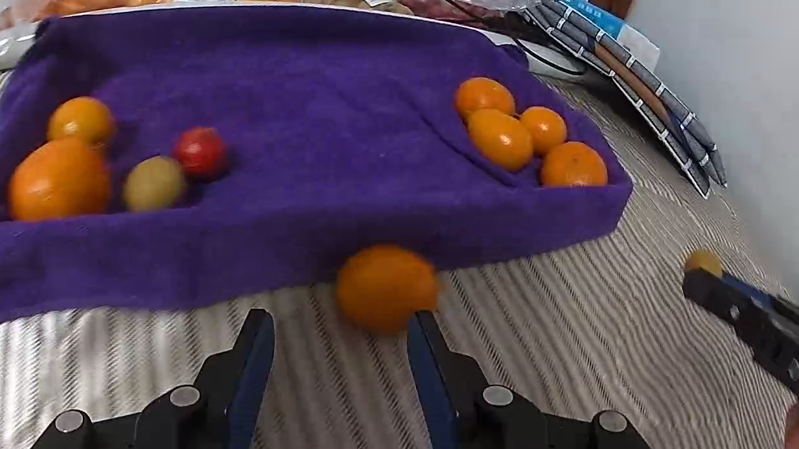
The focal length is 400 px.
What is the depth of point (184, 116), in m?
0.205
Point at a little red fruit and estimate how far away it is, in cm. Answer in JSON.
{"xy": [201, 151], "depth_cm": 16.6}
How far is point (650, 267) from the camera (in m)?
0.198
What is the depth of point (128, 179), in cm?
14.6
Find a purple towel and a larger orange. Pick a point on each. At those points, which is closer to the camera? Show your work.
Purple towel: at (341, 127), depth ≈ 22.0 cm
Larger orange: at (384, 282), depth ≈ 13.1 cm
Depths: 13.1 < 22.0
Answer: larger orange
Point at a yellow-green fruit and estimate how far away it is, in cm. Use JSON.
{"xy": [153, 186], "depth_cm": 14.5}
